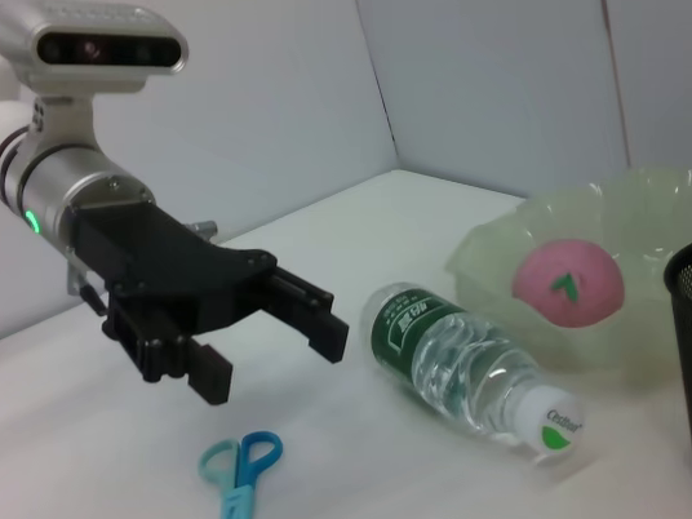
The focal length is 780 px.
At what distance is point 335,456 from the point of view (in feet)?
1.539

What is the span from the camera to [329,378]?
1.821 ft

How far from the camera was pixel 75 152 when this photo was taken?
0.407m

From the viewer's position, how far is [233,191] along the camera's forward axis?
0.906 meters

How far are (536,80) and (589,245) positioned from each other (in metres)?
0.232

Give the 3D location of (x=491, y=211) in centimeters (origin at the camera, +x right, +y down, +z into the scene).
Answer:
(14.2, -4.7, 76.2)

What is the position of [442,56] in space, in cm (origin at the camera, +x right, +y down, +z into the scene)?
(9.7, -20.5, 79.3)

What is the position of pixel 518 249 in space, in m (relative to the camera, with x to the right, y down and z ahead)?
(0.127, -0.007, 0.572)

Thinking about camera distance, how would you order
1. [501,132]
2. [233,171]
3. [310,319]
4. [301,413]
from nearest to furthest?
[310,319] → [301,413] → [501,132] → [233,171]

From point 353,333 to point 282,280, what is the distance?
0.238m

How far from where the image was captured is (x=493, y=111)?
0.755 meters

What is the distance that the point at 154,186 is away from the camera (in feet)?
2.842

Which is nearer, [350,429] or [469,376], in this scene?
[469,376]

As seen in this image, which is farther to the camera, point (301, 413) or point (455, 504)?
point (301, 413)

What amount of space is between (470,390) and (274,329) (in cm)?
27.2

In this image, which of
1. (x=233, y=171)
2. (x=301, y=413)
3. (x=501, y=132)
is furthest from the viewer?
(x=233, y=171)

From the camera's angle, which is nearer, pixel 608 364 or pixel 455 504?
pixel 455 504

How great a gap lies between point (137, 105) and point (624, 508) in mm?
650

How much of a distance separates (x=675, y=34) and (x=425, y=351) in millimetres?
282

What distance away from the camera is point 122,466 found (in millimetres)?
528

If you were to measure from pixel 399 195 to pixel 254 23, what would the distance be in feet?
0.808

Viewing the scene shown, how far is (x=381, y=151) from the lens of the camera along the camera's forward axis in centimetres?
97.6

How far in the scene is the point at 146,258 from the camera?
14.15 inches
